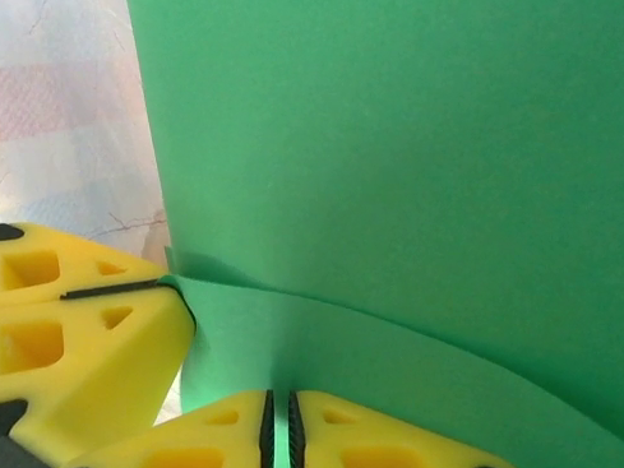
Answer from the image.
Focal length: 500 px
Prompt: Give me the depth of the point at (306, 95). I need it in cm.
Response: Around 6.8 centimeters.

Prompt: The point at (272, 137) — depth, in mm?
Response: Maybe 75 millimeters.

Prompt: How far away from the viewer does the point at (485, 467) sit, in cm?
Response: I'd say 6.4 centimeters.

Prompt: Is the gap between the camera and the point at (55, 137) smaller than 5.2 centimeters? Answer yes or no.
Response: no

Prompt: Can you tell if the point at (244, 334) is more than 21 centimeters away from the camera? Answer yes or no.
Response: no

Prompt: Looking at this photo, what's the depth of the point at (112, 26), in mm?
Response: Looks like 95 millimeters.

